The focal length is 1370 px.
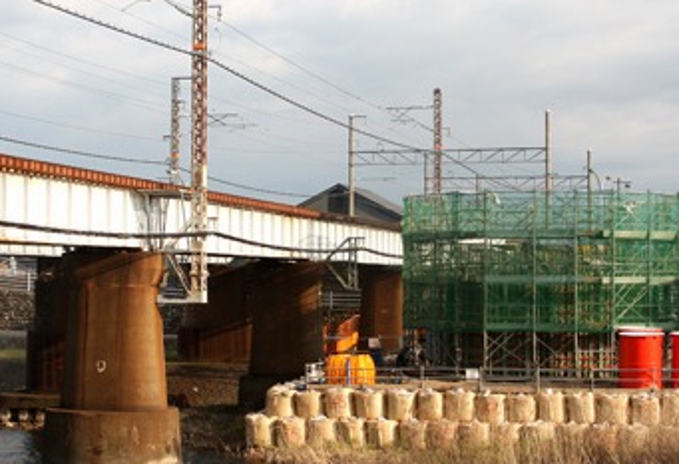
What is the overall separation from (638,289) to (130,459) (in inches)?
783

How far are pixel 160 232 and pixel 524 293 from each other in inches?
552

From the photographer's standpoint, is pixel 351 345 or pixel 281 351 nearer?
pixel 281 351

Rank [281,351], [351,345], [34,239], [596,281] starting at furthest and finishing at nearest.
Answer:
[351,345] → [281,351] → [596,281] → [34,239]

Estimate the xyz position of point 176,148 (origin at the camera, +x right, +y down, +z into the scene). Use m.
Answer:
(-7.08, -3.63, 59.82)

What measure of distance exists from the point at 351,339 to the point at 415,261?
61.6 feet

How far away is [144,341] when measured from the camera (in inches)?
1660

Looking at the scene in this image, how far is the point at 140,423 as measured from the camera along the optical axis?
135ft

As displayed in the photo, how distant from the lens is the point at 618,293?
49.6m

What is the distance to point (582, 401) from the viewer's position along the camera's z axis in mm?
40857

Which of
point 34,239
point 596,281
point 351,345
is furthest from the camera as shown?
point 351,345

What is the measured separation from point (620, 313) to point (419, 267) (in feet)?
29.0

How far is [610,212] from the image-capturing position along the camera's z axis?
4993cm

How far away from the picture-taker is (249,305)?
69.9 meters

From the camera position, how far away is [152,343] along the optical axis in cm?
4228

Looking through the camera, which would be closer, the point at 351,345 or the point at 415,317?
the point at 415,317

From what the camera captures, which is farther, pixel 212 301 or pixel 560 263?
pixel 212 301

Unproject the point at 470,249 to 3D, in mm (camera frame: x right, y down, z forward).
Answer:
(5060, 691, 52782)

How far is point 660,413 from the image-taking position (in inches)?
1591

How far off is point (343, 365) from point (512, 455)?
34.7 ft

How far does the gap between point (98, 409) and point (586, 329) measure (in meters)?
17.7

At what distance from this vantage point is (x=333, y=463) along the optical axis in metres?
40.8

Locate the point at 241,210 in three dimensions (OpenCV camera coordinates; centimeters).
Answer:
(-378, -85, 5340)
